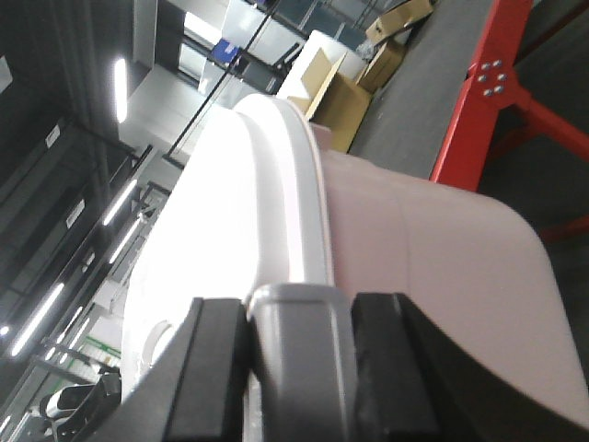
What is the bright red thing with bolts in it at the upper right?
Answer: a painted metal frame or beam
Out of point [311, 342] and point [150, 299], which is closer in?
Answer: It's point [311, 342].
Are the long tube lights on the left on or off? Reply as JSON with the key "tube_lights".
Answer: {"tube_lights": "on"}
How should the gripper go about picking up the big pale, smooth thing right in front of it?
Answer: Close slowly with light force until you know how firm it is, since its material isn't clear from this view.
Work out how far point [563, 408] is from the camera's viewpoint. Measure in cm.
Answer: Roughly 19.9 centimeters.
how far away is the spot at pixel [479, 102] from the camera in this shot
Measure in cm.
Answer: The depth is 100.3 centimeters.
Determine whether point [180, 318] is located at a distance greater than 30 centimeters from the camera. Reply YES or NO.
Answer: NO
